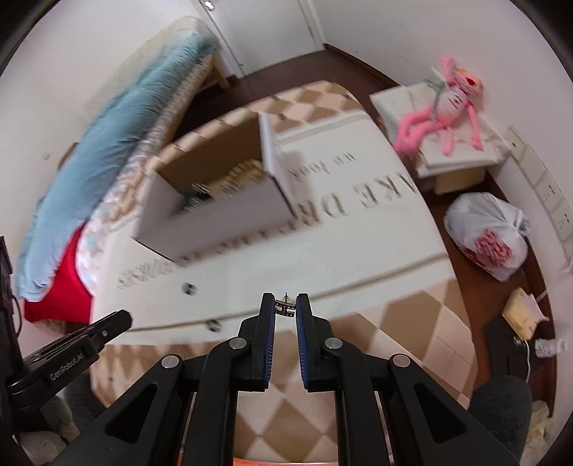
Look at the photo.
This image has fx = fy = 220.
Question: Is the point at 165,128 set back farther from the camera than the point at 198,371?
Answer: Yes

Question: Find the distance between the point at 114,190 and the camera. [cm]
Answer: ~46.0 centimetres

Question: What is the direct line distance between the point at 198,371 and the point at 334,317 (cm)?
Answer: ~13.3 centimetres

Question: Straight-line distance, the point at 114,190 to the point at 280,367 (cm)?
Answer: ~60.4 centimetres

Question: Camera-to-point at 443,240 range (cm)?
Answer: ~56.0 centimetres

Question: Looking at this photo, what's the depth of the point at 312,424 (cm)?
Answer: ~13.9 centimetres

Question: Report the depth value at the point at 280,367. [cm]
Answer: ~17.1 centimetres

